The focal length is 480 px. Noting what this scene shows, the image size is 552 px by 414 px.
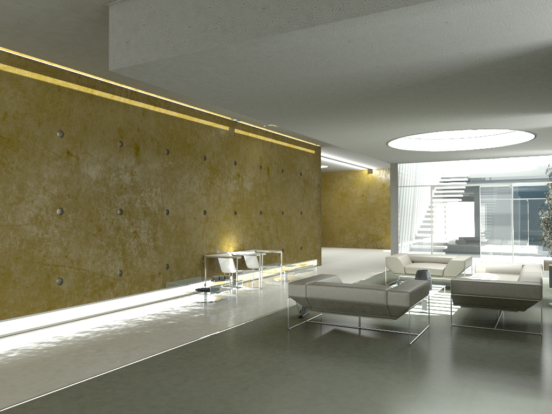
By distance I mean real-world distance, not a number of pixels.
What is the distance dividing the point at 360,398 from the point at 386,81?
9.57ft

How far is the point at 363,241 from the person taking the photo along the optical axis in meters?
19.9

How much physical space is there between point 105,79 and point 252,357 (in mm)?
4482

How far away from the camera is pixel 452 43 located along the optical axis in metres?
3.64

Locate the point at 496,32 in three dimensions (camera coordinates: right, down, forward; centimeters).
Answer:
(158, -125, 342)

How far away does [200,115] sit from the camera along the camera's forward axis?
28.5 ft

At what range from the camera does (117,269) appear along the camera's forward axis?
6.96 meters

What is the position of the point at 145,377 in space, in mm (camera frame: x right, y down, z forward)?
(-1124, 1467, 4112)

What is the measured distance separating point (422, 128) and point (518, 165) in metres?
4.80

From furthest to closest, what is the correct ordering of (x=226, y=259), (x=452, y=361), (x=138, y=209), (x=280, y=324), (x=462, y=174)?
(x=462, y=174) > (x=226, y=259) > (x=138, y=209) > (x=280, y=324) > (x=452, y=361)

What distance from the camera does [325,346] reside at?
5.08m

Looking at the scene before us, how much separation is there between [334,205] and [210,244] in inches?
483

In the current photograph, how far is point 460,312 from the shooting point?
6797mm

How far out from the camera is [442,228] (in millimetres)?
11501

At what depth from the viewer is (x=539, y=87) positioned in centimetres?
489

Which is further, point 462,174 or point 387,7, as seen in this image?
point 462,174

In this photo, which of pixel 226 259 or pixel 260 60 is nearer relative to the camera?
pixel 260 60

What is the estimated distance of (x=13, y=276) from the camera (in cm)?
560

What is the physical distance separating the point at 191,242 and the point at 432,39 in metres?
5.85

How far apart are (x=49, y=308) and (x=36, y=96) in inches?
104

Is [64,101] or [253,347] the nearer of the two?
[253,347]

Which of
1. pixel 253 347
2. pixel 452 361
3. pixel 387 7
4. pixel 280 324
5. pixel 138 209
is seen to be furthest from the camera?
pixel 138 209

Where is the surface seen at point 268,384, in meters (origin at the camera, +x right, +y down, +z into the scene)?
(-0.06, 1.46, 3.94)
